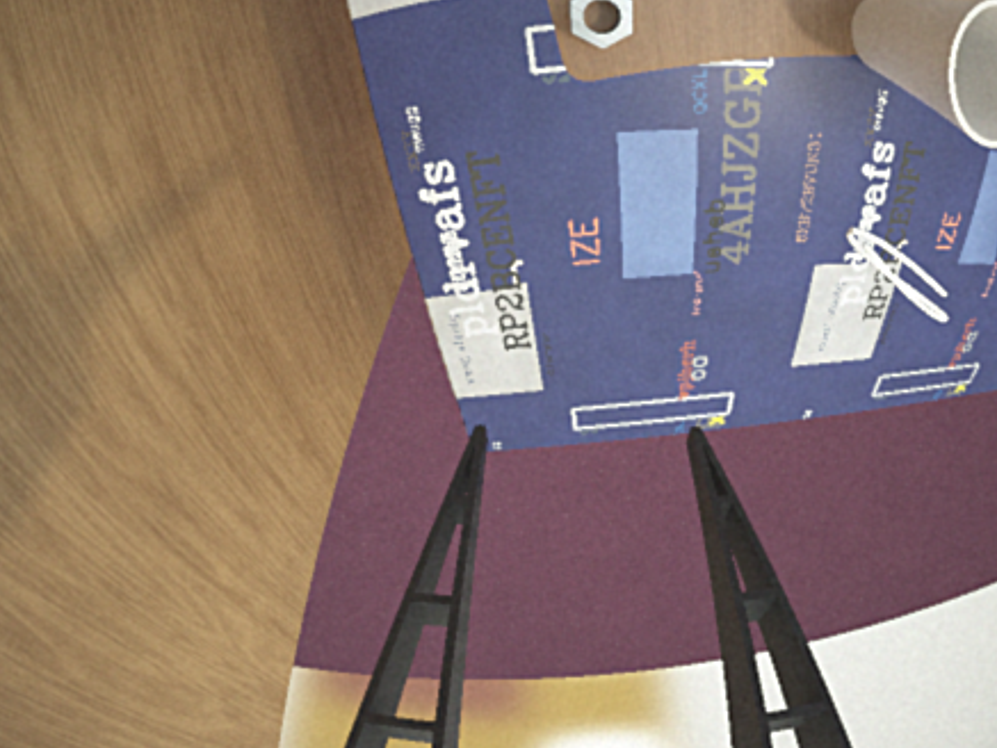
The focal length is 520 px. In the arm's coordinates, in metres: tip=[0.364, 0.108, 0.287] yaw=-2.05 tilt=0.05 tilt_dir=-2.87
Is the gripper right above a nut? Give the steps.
Nut: at (621, 23)
Where the gripper would land: (556, 152)
Error right in the picture ≈ 0.034 m
Error up in the picture ≈ 0.084 m
Picture right, in the arm's axes = (cos(yaw), sin(yaw)) = (cos(-2.05), sin(-2.05)) = (-0.461, -0.887)
Picture up, in the arm's axes = (-sin(yaw), cos(yaw)) = (0.887, -0.461)
Move = error right × picture right + error up × picture up = 0.034 × (-0.461, -0.887) + 0.084 × (0.887, -0.461) = (0.059, -0.069) m
New position = tip + move = (0.364, 0.108) + (0.059, -0.069) = (0.423, 0.039) m
Distance to move = √(0.059² + (-0.069)²) = 0.091 m
Lined up (within 0.02 m)? 0.091 ≥ 0.02, so no
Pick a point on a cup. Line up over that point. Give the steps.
Cup: at (982, 64)
Where the gripper would land: (556, 152)
Error right in the picture ≈ 0.242 m
Error up in the picture ≈ 0.110 m
Picture right, in the arm's axes = (cos(yaw), sin(yaw)) = (cos(-2.05), sin(-2.05)) = (-0.461, -0.887)
Picture up, in the arm's axes = (-sin(yaw), cos(yaw)) = (0.887, -0.461)
Move = error right × picture right + error up × picture up = 0.242 × (-0.461, -0.887) + 0.110 × (0.887, -0.461) = (-0.014, -0.265) m
New position = tip + move = (0.364, 0.108) + (-0.014, -0.265) = (0.350, -0.157) m
Distance to move = √((-0.014)² + (-0.265)²) = 0.265 m
Lined up before moving (within 0.02 m)? 0.265 ≥ 0.02, so no
